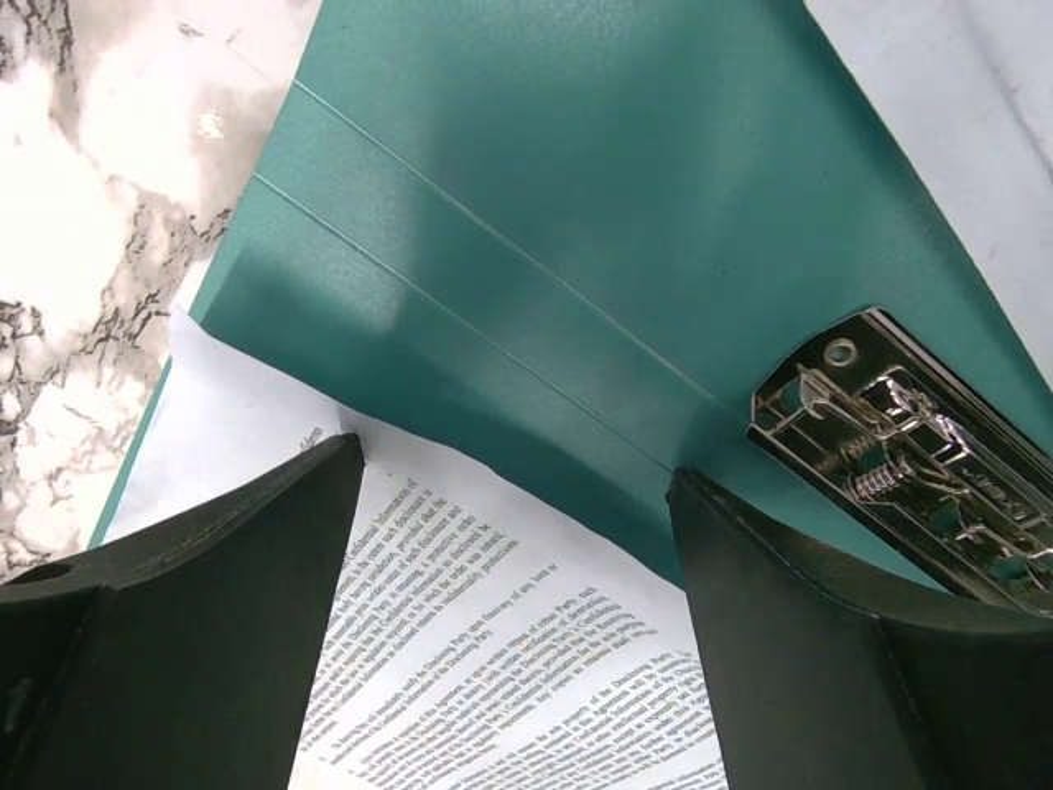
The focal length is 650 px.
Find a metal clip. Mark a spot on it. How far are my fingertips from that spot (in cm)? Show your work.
Where the fingertips would meet: pixel (503, 484), depth ≈ 14.9 cm
Metal clip: pixel (864, 412), depth ≈ 13.1 cm
Ahead = object depth - fingertip depth = 13.1 - 14.9 = -1.8 cm
Right of the fingertips ≈ 7.5 cm
Down from the fingertips ≈ -1.7 cm
Total distance = √(ahead² + right² + down²) = √((-1.8)² + 7.5² + (-1.7)²) = 7.9 cm
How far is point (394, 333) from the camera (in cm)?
14.1
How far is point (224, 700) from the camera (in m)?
0.092
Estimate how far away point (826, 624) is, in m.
0.072
